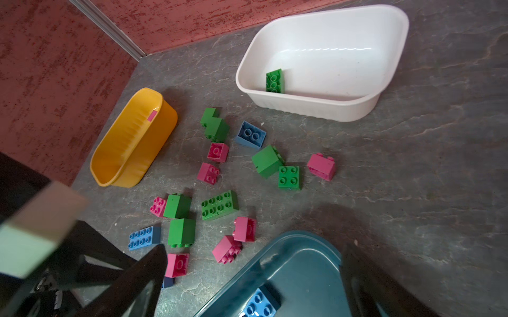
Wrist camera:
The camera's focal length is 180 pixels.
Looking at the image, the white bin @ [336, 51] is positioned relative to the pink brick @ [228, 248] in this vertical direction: up.
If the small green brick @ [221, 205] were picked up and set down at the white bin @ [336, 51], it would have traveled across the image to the right.
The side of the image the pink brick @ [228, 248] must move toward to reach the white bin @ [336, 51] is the right.
